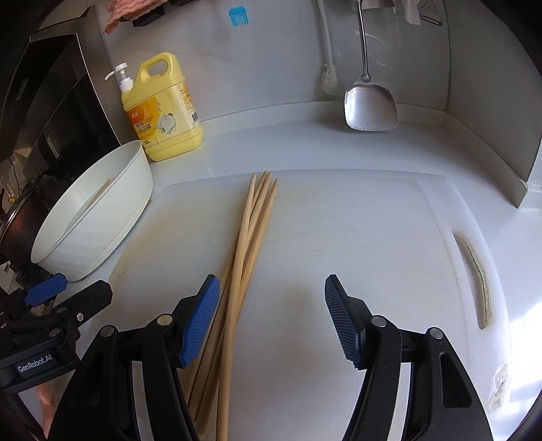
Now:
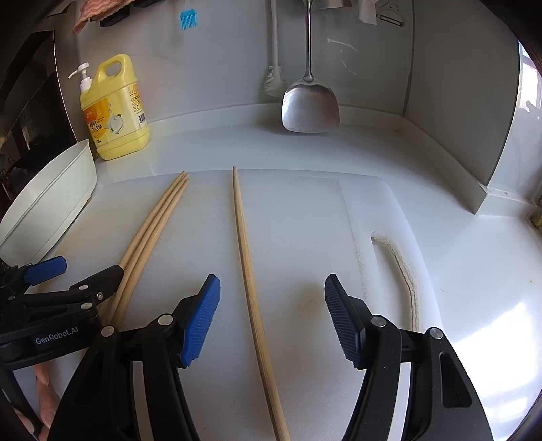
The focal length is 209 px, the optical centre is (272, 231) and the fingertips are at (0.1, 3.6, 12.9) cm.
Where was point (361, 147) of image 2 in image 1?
[420, 145]
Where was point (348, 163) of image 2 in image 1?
[414, 162]
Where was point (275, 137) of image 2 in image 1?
[337, 135]
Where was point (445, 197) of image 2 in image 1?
[493, 193]
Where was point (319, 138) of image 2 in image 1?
[380, 136]
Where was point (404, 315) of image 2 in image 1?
[480, 297]
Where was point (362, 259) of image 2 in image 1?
[450, 251]
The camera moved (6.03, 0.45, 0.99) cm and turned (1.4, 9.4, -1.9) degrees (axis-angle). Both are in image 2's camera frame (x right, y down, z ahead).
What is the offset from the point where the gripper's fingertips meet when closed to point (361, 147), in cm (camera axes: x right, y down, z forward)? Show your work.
Match in image 1: (420, 145)
Lens distortion: too large to triangulate
Depth ≈ 28.4 cm
Right of the camera ≈ 13.8 cm
Down from the camera ≈ -13.0 cm
Offset = (right, down, depth) - fingertips = (13.8, -13.0, 28.4) - (0.1, 3.6, 12.9) = (13.7, -16.6, 15.5) cm
Is that point where the fingertips would close? no
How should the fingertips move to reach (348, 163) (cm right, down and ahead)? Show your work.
Match in image 1: (414, 162)
Lens distortion: too large to triangulate
Depth ≈ 24.8 cm
Right of the camera ≈ 9.8 cm
Down from the camera ≈ -8.8 cm
Offset = (right, down, depth) - fingertips = (9.8, -8.8, 24.8) - (0.1, 3.6, 12.9) = (9.7, -12.4, 11.9) cm
Is that point where the fingertips would close? no
